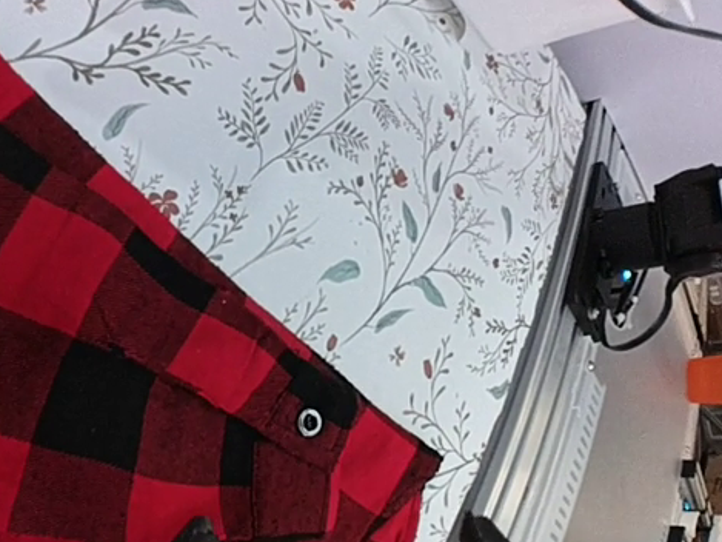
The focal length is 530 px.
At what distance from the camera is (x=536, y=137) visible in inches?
16.99

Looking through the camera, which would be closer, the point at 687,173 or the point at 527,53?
the point at 687,173

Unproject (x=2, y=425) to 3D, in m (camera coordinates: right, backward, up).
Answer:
(-0.112, -0.133, -0.049)

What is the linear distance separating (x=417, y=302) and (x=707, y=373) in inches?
27.33

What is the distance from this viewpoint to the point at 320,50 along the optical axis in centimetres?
26.8

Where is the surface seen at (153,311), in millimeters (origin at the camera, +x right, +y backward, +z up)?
(-72, -172, -14)

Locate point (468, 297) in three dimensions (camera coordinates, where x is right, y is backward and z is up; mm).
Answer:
(67, -324, -17)

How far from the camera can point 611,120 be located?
1.977 ft

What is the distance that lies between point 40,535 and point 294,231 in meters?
0.165

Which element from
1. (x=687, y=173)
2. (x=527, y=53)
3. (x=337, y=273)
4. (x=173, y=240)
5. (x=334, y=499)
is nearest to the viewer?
(x=173, y=240)

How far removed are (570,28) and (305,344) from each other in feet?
0.906

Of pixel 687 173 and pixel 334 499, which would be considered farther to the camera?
pixel 687 173

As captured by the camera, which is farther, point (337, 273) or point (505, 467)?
point (505, 467)

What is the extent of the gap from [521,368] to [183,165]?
26.6cm

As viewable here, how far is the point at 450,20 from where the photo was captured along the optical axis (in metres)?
0.368

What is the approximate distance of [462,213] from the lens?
332mm

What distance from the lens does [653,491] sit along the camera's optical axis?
0.560m

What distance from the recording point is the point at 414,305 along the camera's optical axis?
0.944 feet

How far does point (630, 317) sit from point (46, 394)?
0.555m

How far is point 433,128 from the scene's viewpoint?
1.070 ft

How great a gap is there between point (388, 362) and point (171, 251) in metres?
0.129

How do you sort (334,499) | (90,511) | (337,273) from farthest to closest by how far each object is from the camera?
(337,273)
(334,499)
(90,511)

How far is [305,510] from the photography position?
0.198 metres
